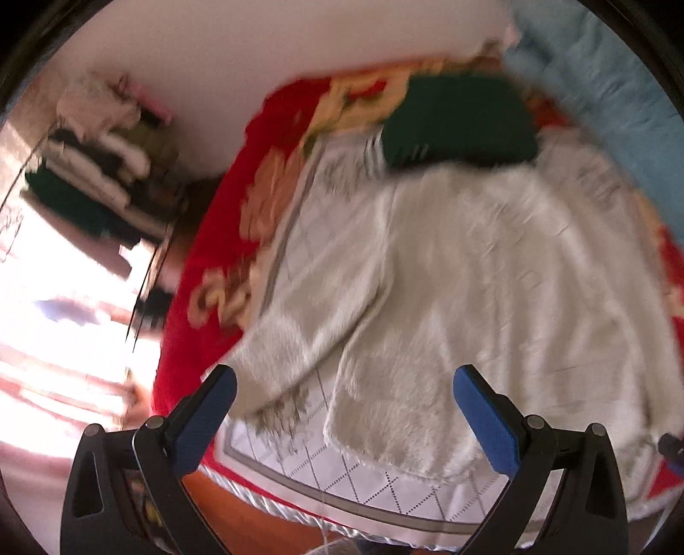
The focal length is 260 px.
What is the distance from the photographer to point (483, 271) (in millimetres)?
376

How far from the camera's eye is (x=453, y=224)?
0.425 m

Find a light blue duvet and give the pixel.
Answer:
(611, 86)

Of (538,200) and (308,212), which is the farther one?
(308,212)

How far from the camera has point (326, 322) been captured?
1.482 ft

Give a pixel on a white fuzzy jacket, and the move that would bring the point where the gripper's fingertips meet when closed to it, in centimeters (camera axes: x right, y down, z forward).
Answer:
(491,290), offset (23.1, -3.6, 23.0)

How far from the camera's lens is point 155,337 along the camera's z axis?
1310 mm

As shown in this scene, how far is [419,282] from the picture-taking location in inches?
16.39

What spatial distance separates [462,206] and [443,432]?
0.382 metres

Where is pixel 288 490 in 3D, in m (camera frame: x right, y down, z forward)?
(-0.097, 0.357, 0.364)

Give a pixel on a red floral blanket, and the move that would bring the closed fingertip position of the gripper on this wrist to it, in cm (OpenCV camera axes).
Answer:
(273,179), offset (-19.8, -35.6, 55.6)

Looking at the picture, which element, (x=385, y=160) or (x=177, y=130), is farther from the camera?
(x=177, y=130)

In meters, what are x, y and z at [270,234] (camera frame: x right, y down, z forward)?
(-0.173, -0.138, 0.605)

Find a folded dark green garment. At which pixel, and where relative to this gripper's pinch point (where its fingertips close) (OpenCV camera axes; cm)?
(457, 124), offset (22.1, -35.6, 26.3)

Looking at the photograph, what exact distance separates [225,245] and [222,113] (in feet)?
3.361

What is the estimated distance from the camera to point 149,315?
1346mm

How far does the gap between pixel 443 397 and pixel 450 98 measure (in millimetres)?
566

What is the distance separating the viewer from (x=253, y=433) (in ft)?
1.396

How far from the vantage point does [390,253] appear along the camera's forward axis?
0.453 metres

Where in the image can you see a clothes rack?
[98, 170]

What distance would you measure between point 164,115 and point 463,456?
1921mm

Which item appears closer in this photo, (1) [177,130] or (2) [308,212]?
(2) [308,212]
